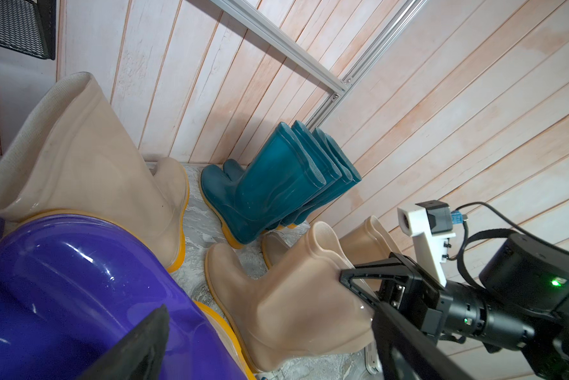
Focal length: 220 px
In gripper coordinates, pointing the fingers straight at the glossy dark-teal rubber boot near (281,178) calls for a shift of 22 mm to the right and 90 mm down.
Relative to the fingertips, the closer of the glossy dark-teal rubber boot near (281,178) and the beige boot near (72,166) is the beige boot.
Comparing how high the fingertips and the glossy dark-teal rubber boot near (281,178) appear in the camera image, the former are lower.
